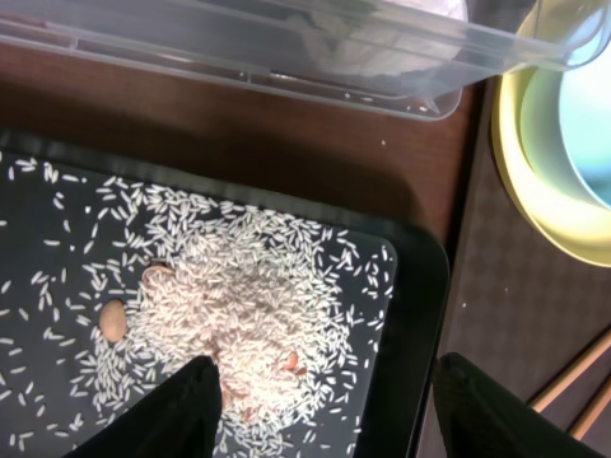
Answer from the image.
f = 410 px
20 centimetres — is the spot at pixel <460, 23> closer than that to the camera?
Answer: Yes.
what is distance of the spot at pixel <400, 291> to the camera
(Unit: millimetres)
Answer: 241 millimetres.
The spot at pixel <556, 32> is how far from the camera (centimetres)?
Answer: 15.2 centimetres.
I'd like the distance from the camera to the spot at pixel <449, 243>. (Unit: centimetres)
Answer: 24.9 centimetres.
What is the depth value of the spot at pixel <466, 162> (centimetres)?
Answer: 24.9 centimetres.
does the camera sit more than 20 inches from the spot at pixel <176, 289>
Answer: No.
